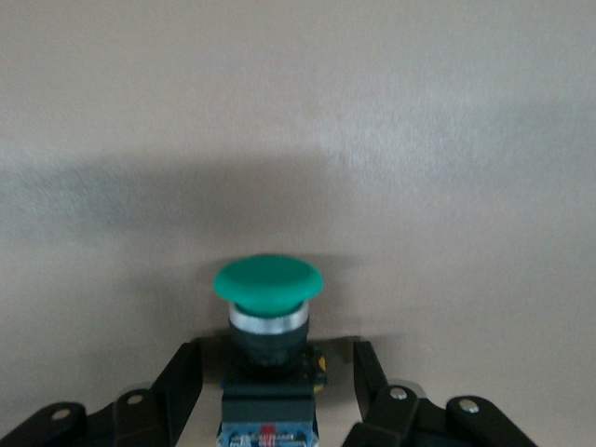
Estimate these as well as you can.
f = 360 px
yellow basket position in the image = Not visible.
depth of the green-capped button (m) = 0.13
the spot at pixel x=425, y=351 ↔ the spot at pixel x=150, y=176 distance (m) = 0.14
